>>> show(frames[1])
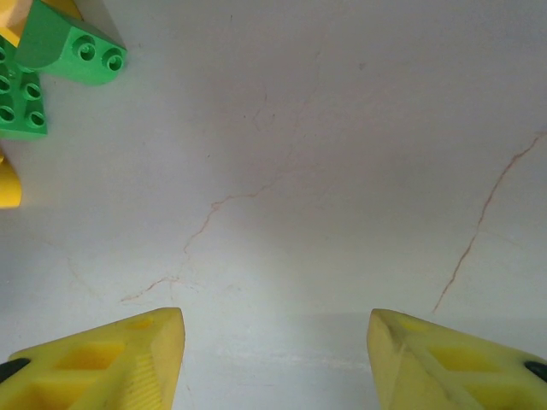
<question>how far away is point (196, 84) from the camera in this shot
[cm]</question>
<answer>15.9 cm</answer>
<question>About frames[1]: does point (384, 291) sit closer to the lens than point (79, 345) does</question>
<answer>no</answer>
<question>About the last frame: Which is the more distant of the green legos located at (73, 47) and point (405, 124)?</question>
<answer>the green legos located at (73, 47)</answer>
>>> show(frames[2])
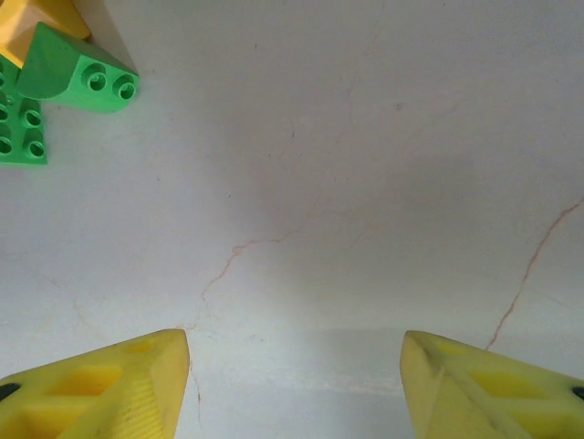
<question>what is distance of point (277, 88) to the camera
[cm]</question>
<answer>14.6 cm</answer>
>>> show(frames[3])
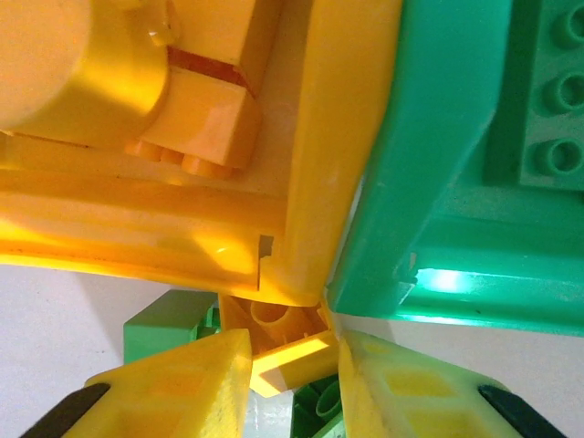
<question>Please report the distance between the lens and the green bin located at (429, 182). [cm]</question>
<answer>4.7 cm</answer>
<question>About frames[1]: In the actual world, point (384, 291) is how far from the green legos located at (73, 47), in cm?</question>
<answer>17.1 cm</answer>
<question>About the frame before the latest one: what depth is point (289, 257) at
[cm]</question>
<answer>15.0 cm</answer>
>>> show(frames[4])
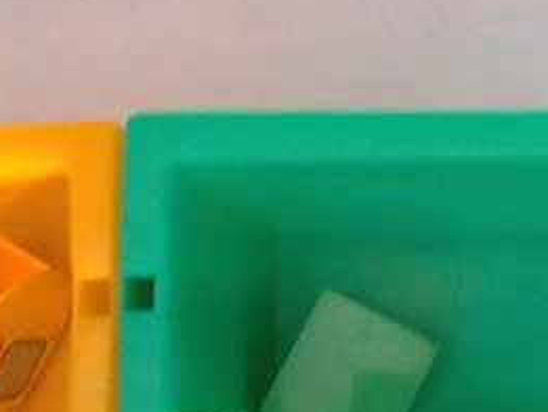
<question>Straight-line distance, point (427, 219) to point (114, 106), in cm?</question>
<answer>10.5 cm</answer>
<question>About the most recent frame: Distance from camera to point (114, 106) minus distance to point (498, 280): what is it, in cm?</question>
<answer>4.1 cm</answer>
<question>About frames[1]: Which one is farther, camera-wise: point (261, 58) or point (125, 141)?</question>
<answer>point (125, 141)</answer>
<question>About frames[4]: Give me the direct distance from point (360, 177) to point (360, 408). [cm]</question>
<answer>6.0 cm</answer>
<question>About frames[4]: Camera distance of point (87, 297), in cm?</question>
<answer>16.5 cm</answer>
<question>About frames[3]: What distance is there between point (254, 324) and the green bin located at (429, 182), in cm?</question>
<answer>7.0 cm</answer>
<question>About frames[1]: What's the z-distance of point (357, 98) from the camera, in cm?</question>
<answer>13.3 cm</answer>
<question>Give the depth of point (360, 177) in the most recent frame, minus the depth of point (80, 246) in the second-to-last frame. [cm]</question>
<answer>8.3 cm</answer>
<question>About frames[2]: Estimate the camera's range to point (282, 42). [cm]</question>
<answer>14.3 cm</answer>
